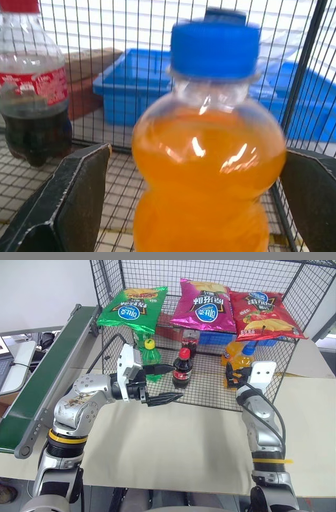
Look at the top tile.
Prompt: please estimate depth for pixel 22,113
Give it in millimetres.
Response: 233mm.

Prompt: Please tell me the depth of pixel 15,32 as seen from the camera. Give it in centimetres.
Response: 22.0cm.

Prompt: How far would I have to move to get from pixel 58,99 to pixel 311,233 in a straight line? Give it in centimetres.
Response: 23.4cm.

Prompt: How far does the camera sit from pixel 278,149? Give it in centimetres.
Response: 8.3cm.

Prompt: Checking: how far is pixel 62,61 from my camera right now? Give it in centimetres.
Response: 24.7cm.

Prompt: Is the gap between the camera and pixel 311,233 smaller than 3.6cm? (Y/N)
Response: N.

